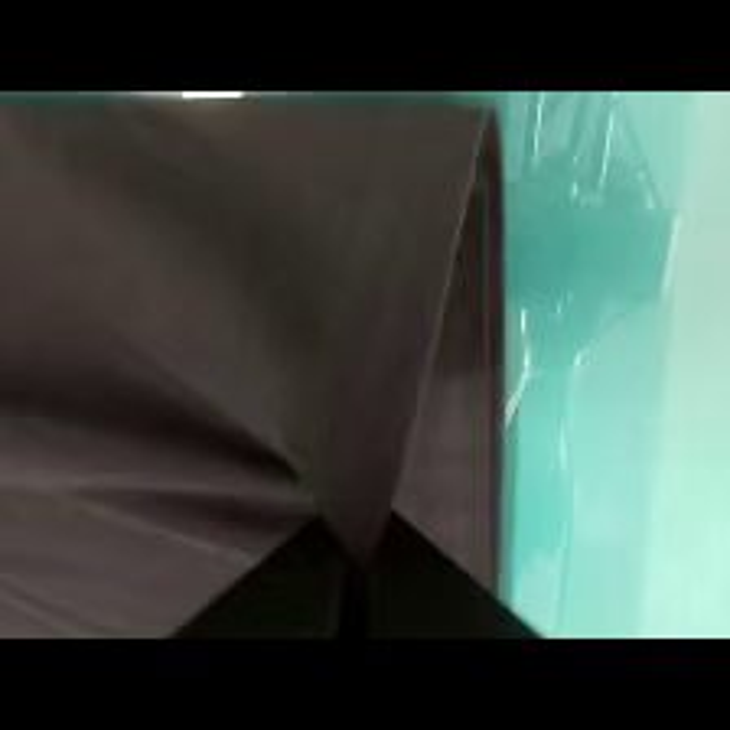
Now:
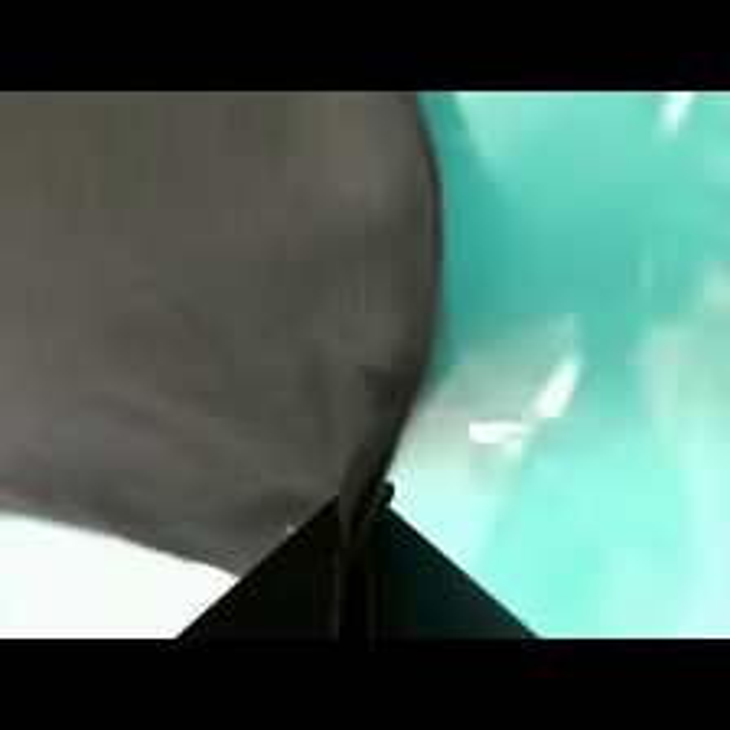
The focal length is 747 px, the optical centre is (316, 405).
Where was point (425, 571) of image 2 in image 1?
on the gripper
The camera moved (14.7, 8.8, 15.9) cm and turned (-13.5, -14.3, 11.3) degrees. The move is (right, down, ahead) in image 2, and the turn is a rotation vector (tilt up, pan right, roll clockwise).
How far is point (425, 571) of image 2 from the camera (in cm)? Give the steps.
Match in image 1: it moves with the camera, so can't triangulate
Estimated depth ~ 12.7 cm
